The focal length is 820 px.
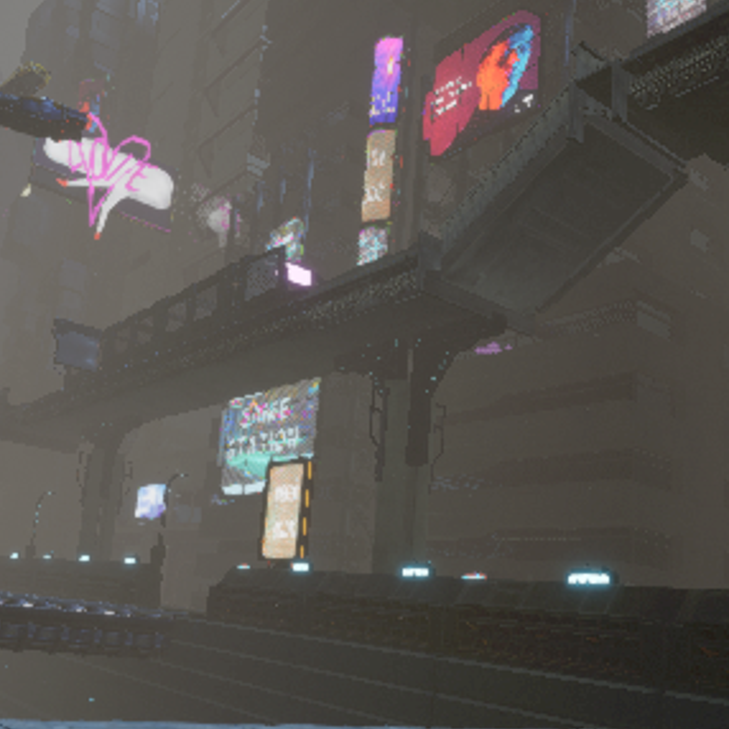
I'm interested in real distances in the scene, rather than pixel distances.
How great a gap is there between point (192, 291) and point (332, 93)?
21923 millimetres

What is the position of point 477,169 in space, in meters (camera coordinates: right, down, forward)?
(5.09, -9.36, 43.38)

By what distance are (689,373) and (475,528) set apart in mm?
10398

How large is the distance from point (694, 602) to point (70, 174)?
6495 centimetres

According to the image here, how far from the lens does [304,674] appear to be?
2497 centimetres

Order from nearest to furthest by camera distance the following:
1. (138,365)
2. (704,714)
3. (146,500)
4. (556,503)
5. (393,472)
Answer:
(704,714), (393,472), (556,503), (138,365), (146,500)

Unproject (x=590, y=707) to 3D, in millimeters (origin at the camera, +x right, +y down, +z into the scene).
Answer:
(4757, 7545, 18263)

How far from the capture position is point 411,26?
161 feet

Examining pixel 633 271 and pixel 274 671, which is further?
pixel 633 271

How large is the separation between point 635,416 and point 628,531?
4276 mm

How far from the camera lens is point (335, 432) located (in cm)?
4599

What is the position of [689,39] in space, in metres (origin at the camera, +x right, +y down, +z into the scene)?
(7.32, -7.49, 22.02)

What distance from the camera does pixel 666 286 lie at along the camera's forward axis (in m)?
35.6

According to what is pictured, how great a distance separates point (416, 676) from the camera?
21.8 metres

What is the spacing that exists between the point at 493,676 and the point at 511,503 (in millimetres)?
14829

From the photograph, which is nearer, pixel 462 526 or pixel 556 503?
pixel 556 503

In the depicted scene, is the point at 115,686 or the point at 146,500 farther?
the point at 146,500

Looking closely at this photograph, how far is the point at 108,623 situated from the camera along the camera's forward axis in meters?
29.1

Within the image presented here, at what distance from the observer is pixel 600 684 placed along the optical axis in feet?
60.0

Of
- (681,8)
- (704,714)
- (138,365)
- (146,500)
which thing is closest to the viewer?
(704,714)

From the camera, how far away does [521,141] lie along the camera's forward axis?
2599cm

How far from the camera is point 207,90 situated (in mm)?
78290

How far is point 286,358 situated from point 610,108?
15618 mm
